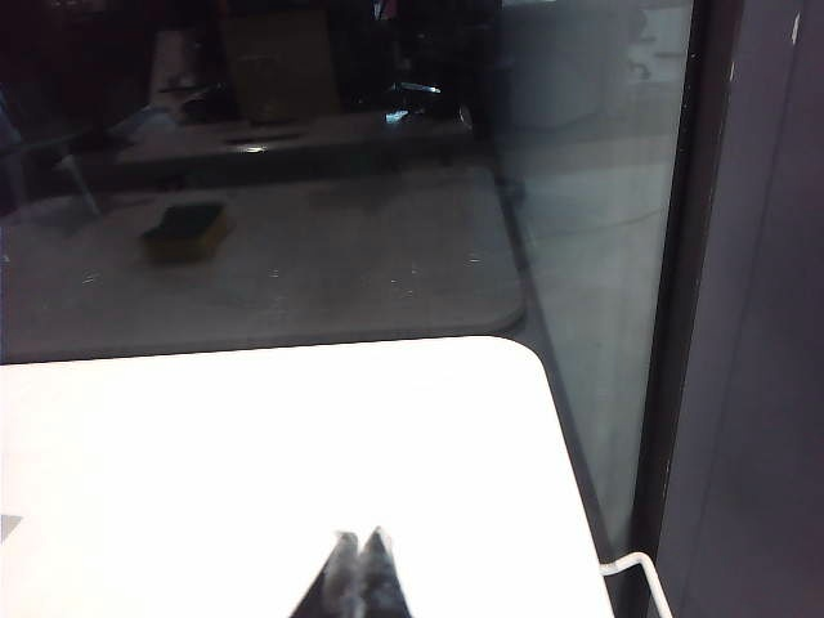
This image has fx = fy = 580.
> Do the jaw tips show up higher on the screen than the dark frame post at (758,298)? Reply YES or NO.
NO.
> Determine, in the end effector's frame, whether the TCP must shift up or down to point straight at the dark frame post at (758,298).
Down.
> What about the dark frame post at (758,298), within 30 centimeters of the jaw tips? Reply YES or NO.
NO.
